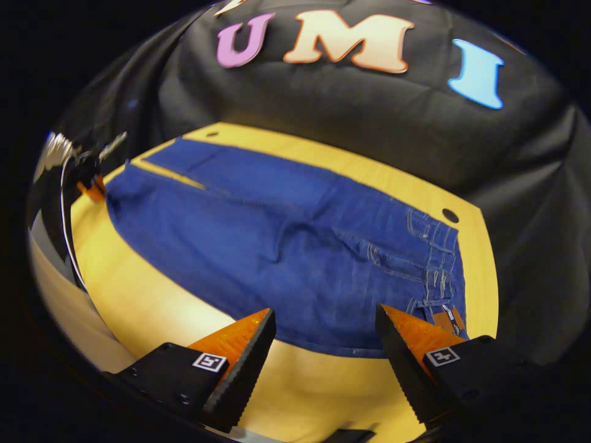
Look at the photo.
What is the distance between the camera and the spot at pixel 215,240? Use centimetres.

30.2 cm

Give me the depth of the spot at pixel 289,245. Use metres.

0.287 m

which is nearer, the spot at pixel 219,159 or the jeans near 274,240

the jeans near 274,240

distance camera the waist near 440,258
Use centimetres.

26.6 cm

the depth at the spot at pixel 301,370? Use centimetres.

16.5 cm

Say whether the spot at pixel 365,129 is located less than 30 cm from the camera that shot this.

no

